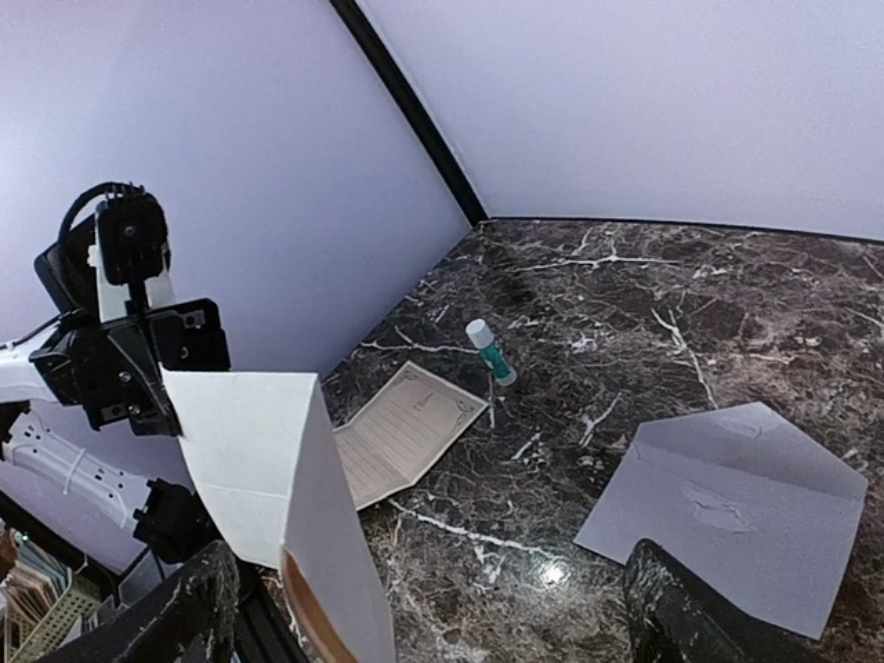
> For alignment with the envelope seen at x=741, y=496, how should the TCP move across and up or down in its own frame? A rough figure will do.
Go 25cm to the right and 16cm down.
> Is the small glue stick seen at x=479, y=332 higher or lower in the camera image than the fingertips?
The small glue stick seen at x=479, y=332 is higher in the camera image.
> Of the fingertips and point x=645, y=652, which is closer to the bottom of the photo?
Point x=645, y=652 is nearer the bottom of the photo than the fingertips.
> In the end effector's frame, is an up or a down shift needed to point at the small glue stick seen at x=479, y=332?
Move down.
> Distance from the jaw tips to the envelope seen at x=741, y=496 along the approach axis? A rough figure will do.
Around 16cm to go.
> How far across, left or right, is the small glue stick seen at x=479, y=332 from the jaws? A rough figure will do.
Best guess: 5cm to the right.
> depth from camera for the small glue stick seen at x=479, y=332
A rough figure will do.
Roughly 51cm.
